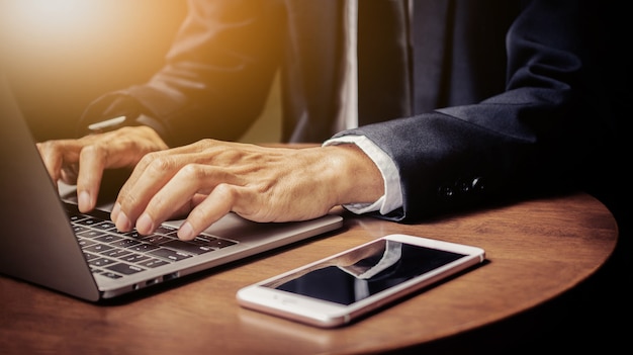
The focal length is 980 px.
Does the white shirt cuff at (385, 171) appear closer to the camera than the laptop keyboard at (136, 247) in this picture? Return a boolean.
false
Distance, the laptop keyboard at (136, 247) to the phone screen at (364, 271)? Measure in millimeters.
Approximately 142 mm.
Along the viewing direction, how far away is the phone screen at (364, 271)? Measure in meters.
It's 0.540 m away.
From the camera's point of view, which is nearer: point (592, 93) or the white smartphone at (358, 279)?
The white smartphone at (358, 279), I think.
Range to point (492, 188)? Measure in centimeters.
Roughly 71.5 cm.
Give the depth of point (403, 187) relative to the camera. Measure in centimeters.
It's roughly 66.7 cm from the lens.
